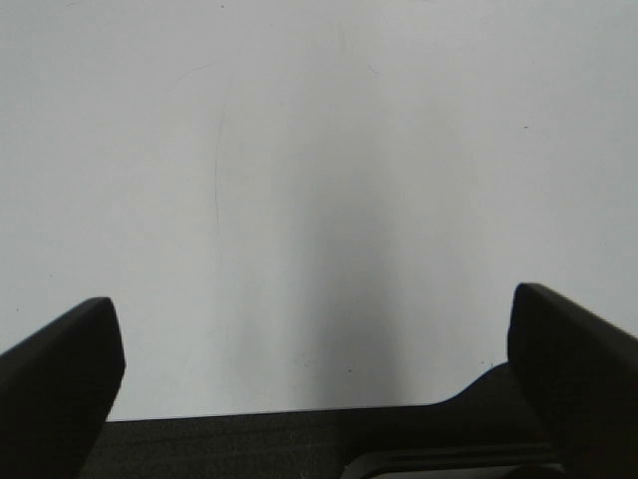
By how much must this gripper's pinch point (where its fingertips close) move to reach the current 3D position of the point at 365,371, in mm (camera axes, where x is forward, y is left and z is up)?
(189, -30, -65)

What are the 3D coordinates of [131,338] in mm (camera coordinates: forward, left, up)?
(309, 116, -75)

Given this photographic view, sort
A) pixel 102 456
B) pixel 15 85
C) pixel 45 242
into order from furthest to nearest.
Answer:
1. pixel 15 85
2. pixel 45 242
3. pixel 102 456

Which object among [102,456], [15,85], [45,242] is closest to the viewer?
[102,456]

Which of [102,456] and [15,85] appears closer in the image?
[102,456]

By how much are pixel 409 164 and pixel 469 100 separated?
0.07 m

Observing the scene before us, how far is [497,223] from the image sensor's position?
0.34 m

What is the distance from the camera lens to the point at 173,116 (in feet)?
1.13

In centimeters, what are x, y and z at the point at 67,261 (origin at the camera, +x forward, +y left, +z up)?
(31.9, 16.0, -2.8)

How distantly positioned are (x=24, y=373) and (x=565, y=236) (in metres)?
0.33

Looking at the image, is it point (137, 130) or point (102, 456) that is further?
point (137, 130)

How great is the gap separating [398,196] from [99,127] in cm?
21.1

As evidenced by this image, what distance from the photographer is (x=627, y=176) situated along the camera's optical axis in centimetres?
34.7

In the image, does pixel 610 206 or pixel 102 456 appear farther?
pixel 610 206

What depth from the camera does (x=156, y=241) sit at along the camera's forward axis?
0.32m

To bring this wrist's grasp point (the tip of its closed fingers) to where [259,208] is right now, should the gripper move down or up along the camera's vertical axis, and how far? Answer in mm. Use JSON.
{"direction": "up", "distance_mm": 38}

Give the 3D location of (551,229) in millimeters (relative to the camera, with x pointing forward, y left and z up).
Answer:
(336, -159, -8)

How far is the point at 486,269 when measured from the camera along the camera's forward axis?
328 millimetres

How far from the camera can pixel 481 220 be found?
0.34 m

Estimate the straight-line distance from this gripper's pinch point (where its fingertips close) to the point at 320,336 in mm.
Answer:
198

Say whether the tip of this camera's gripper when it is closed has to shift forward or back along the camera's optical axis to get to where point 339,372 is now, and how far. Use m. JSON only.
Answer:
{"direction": "forward", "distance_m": 0.188}

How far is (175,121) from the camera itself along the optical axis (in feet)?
1.13

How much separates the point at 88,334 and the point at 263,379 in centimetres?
21.6

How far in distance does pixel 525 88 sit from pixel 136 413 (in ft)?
1.12

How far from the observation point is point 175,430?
11.72 inches

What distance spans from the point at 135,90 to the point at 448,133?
8.78 inches

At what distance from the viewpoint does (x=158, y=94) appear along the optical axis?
348mm
